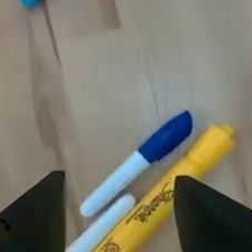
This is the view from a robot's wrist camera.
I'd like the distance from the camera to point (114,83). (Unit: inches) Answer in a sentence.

The camera sees point (114,83) at a depth of 9.1 inches.

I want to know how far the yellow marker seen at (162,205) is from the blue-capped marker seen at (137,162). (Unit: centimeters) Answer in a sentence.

Measured in 3D, the distance from the yellow marker seen at (162,205) to the blue-capped marker seen at (137,162) is 2.9 centimeters.

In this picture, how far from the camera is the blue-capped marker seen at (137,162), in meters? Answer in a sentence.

The range from the camera to the blue-capped marker seen at (137,162) is 0.220 meters.

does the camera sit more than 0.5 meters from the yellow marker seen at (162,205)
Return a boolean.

false

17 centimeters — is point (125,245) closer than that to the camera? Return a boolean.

false

